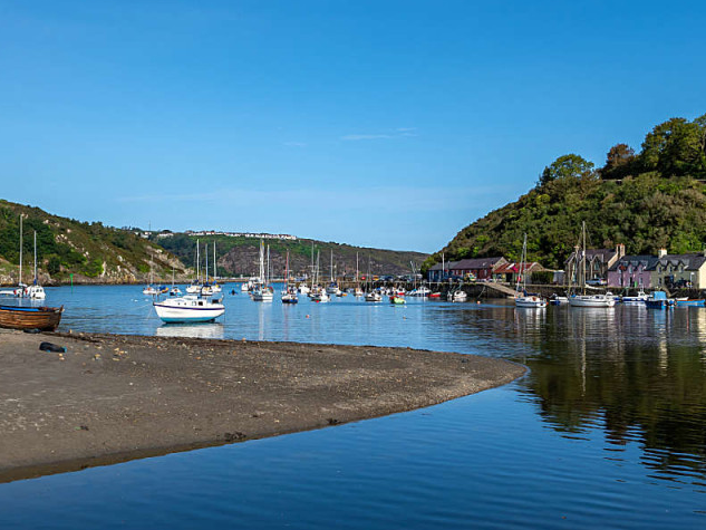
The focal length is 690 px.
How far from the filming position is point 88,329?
2504 inches

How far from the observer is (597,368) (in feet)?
125

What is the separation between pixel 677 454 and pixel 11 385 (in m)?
20.0

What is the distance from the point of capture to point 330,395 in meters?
25.8

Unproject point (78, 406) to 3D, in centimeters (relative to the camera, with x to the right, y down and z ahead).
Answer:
(-800, 416, 2038)

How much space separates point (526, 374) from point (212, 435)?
69.0ft

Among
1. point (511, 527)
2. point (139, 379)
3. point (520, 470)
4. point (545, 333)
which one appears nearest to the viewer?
point (511, 527)

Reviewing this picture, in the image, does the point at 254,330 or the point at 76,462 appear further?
the point at 254,330

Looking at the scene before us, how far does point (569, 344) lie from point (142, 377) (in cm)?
3800

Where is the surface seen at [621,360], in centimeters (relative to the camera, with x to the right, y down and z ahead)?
(1678, 600, 4183)

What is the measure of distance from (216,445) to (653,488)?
11289mm

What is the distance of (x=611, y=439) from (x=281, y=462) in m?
10.1

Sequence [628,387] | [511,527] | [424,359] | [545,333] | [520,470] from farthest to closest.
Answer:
[545,333] > [424,359] > [628,387] > [520,470] > [511,527]

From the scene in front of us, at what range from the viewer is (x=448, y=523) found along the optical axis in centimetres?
1292

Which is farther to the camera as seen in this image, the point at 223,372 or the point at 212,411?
the point at 223,372

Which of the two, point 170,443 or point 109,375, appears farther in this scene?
point 109,375

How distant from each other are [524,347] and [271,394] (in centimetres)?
3073

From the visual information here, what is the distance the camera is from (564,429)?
861 inches

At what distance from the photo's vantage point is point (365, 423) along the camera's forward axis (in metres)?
22.7

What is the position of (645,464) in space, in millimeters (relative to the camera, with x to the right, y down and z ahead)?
(7606, 5205, 17342)

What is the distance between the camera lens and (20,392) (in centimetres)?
2115

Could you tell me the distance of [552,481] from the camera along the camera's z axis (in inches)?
621

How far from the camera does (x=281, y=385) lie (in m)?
26.7
